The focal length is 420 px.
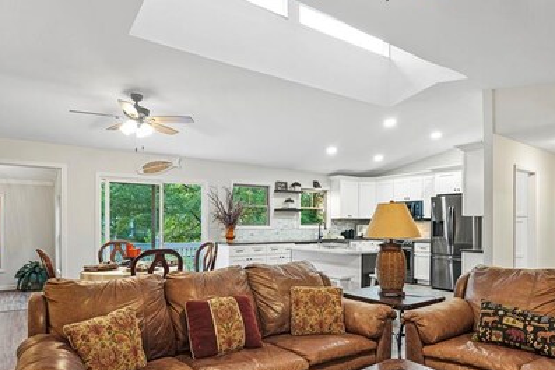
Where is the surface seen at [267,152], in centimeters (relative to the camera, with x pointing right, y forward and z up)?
(-15, 739, 54)

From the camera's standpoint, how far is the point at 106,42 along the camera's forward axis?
12.1ft

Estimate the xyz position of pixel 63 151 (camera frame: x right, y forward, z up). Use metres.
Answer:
(-3.14, 6.42, 0.47)

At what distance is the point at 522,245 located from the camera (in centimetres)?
563

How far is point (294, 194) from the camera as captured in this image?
874 centimetres

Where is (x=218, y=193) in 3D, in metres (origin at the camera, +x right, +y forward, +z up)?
(-1.06, 7.73, -0.17)

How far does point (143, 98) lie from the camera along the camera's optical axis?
16.0ft

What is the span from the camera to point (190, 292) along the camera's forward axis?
107 inches

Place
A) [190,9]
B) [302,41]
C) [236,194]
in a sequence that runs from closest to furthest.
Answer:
[190,9] < [302,41] < [236,194]

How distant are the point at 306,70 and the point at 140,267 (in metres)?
2.80

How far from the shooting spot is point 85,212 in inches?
257

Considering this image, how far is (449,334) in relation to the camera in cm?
268

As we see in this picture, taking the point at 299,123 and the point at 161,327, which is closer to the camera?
the point at 161,327

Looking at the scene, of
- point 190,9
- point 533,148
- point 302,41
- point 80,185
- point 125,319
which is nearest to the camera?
point 125,319

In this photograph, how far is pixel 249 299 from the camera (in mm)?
2758

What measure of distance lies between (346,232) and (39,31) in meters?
6.81

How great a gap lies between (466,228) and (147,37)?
17.7 feet

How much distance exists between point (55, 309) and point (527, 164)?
218 inches

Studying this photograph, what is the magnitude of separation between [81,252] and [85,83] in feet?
10.0

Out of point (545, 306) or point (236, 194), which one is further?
point (236, 194)

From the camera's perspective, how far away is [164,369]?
7.23 ft

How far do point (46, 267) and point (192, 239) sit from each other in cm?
352

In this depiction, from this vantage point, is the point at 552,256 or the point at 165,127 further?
the point at 552,256
